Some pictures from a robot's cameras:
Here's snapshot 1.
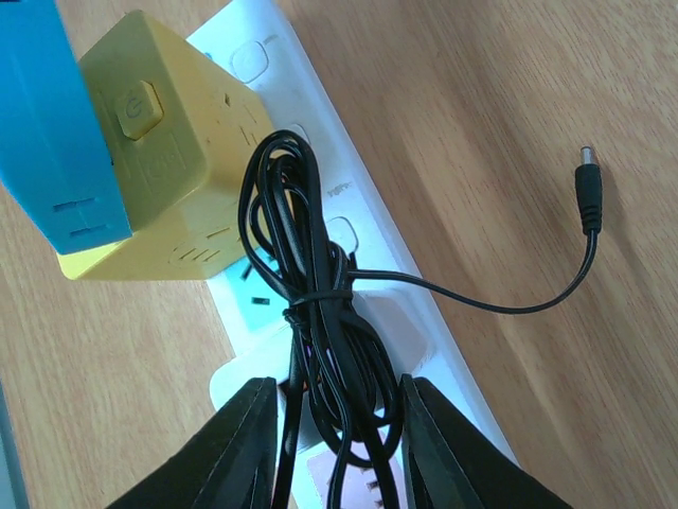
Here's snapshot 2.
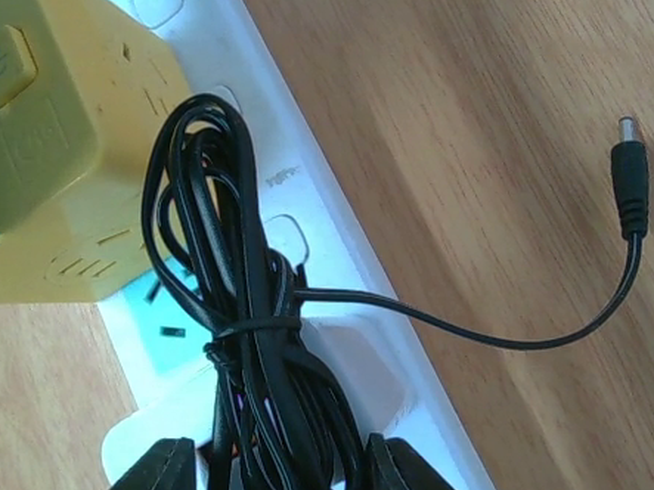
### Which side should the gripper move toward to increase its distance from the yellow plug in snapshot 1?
Right.

